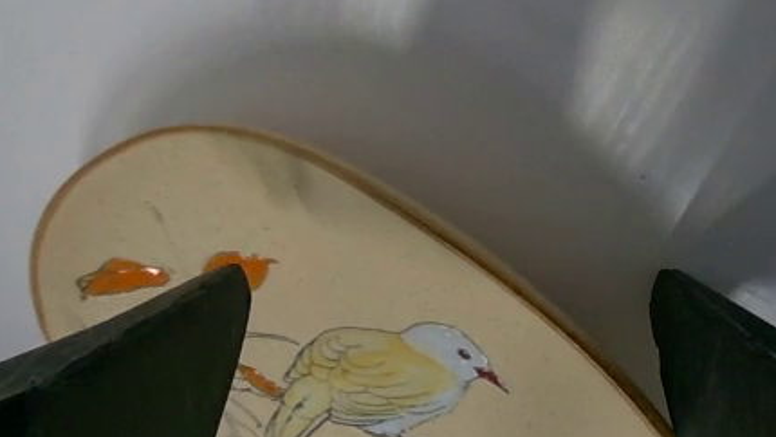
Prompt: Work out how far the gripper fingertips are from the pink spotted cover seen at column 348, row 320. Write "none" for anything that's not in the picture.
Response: none

Prompt: Point to a plate. Write "none" for anything that's not in the picture.
Response: column 370, row 390

